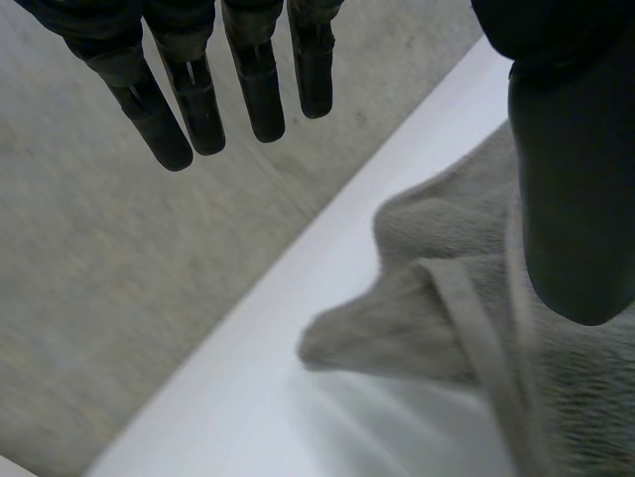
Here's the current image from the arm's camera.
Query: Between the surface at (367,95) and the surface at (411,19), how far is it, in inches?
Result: 8.0 inches
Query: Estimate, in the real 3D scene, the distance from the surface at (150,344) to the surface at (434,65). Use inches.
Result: 30.5 inches
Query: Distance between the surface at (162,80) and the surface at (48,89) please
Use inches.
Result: 6.1 inches
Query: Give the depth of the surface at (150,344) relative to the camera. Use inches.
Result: 24.0 inches
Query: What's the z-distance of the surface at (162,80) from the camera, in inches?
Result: 23.8 inches
